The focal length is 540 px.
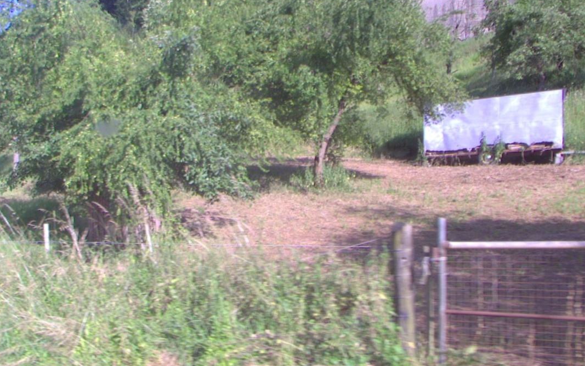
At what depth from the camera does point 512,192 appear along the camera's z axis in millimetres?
16015

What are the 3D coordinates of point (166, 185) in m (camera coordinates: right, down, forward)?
(-2.38, 0.04, 10.02)

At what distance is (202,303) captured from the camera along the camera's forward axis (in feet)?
17.2

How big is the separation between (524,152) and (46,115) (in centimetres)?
1709

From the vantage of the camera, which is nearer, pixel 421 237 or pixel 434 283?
pixel 434 283

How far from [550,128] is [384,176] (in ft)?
19.9

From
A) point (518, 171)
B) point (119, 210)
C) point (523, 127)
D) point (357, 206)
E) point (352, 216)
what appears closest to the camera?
point (119, 210)

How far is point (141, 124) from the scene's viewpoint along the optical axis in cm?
900

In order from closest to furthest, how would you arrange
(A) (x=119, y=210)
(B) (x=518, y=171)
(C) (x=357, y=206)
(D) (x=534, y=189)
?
(A) (x=119, y=210) → (C) (x=357, y=206) → (D) (x=534, y=189) → (B) (x=518, y=171)

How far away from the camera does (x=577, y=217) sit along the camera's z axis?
12603 mm

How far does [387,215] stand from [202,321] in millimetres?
9580

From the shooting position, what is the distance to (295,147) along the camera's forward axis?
12.3m

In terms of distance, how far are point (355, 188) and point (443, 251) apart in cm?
716

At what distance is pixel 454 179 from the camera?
62.3 feet

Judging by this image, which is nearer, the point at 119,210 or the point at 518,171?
the point at 119,210

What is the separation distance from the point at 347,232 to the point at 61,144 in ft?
21.8

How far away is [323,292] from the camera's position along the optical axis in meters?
4.89

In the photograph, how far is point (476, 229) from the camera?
12.1 m

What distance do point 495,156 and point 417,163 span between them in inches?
111

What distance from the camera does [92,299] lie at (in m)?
5.23

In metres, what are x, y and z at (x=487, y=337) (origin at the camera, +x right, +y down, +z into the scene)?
(2.05, 1.59, 5.83)

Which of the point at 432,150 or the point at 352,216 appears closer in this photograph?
the point at 352,216

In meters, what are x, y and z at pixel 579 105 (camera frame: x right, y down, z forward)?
(12.54, -3.20, 25.62)
